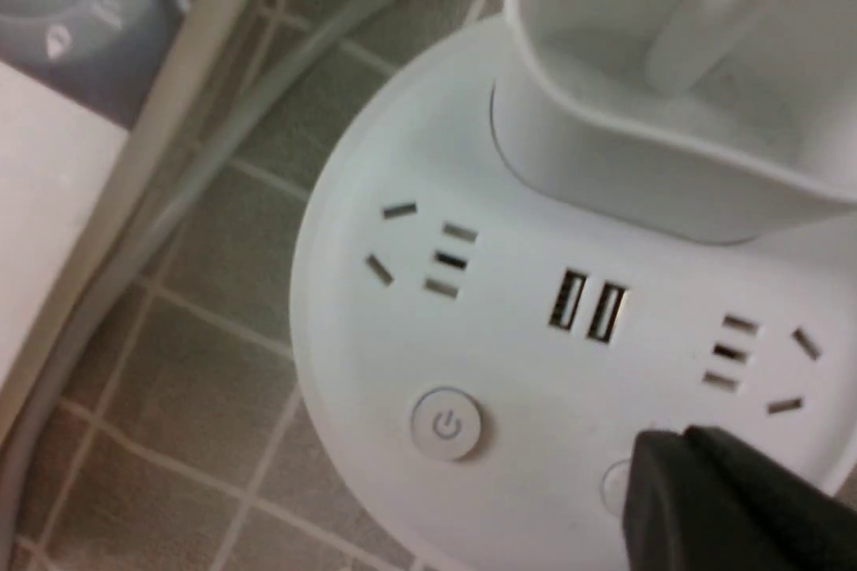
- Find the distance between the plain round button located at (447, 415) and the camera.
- 156 millimeters, roughly.
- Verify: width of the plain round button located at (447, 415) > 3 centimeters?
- Nope.
